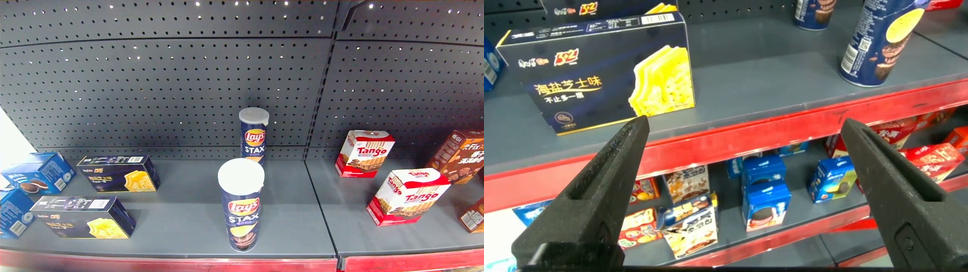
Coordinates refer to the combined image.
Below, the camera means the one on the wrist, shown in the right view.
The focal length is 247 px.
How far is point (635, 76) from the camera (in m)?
0.252
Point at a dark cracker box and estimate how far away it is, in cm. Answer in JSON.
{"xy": [597, 72], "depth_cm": 23.7}
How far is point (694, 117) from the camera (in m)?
0.290
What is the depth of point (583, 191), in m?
0.082
